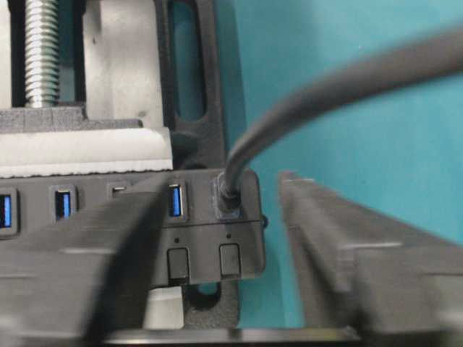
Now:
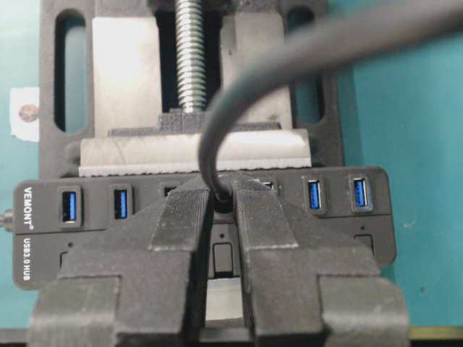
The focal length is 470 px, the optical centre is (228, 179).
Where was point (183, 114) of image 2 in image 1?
[27, 110]
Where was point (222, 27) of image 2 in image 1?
[85, 12]
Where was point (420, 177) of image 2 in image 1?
[310, 178]
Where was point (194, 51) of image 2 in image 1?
[45, 38]
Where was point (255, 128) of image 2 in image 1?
[111, 126]
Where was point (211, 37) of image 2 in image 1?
[79, 23]
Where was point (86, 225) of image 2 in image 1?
out of view
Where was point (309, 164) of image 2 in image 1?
[170, 166]
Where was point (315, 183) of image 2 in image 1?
[177, 188]
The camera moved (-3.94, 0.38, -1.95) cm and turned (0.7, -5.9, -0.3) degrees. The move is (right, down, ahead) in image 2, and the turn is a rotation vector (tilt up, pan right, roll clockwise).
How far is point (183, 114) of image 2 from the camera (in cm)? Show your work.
Match in image 1: (27, 110)
Lens distortion: small
With the camera's turn undone = (27, 110) rotated by (-0.7, 5.9, 0.3) degrees = (83, 117)
Disparity in x = 83 - 183 = -100 px
Pixels from centre = 83 - 228 = -145 px
Depth = (focal length * move right - pixels from centre * move ahead) / disparity = (470 * (-3.94) - (-145) * (-1.95)) / (-100) = (-1851.8 - 282.75) / (-100) = -2134.55 / (-100) = 21.3 cm
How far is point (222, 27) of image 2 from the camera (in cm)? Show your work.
Match in image 1: (85, 12)
Lens distortion: small
With the camera's turn undone = (85, 12) rotated by (-0.7, 5.9, 0.3) degrees = (138, 22)
Disparity in x = 138 - 222 = -84 px
Pixels from centre = 138 - 228 = -90 px
Depth = (focal length * move right - pixels from centre * move ahead) / disparity = (470 * (-3.94) - (-90) * (-1.95)) / (-84) = (-1851.8 - 175.5) / (-84) = -2027.3 / (-84) = 24.1 cm
